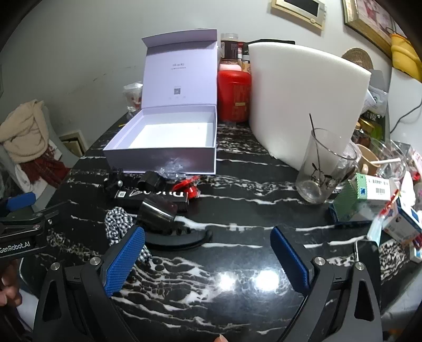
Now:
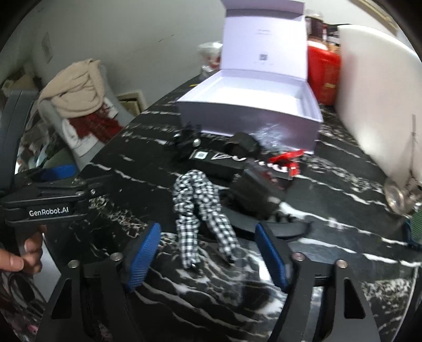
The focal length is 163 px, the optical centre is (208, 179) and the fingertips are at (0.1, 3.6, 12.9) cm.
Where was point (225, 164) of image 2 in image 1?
[139, 198]
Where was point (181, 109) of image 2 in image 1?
[107, 156]
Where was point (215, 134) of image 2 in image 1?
[135, 173]
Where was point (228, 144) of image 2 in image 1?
[139, 183]
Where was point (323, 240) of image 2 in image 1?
[225, 242]
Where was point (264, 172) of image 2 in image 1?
[161, 200]
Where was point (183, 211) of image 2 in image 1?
[111, 237]
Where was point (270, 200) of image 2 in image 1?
[166, 220]
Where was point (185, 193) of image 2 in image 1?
[111, 224]
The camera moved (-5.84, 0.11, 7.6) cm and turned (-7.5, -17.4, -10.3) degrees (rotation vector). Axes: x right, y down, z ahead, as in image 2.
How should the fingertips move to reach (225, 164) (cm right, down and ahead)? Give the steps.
Same point in image 1: (139, 198)
Lens distortion: too large to triangulate
Depth by eye ≈ 20.4 cm
Right of the camera = (x - centre x) · depth / focal length = (225 - 208) · 20.4 / 163 = 2.1 cm
Down from the camera = (y - centre y) · depth / focal length = (164 - 179) · 20.4 / 163 = -1.9 cm
Offset = (right, down, depth) - fingertips = (2.1, -1.9, 20.4) - (0.1, 3.6, 12.9) = (2.0, -5.5, 7.5) cm
Between the fingers? no
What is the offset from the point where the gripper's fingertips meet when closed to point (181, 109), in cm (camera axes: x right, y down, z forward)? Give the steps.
Same point in image 1: (107, 156)
Lens distortion: large, but it has little effect on this depth
Corrected for the turn = (107, 156) rotated by (7.5, 17.4, 10.3) degrees = (171, 126)
Parallax in y = 126 - 109 = 17 px
Pixels from centre = 126 - 179 = -53 px
Depth = (focal length · move down - pixels from centre · move ahead) / parallax = (163 · 0.11 - (-53) · 7.6) / 17 = (17.93 - (-402.8)) / 17 = 420.73 / 17 = 24.7 cm
Right of the camera ≈ -4.3 cm
Down from the camera ≈ -11.5 cm
Offset = (right, down, depth) - fingertips = (-4.3, -11.5, 24.7) - (0.1, 3.6, 12.9) = (-4.4, -15.1, 11.8) cm
Between the fingers? no
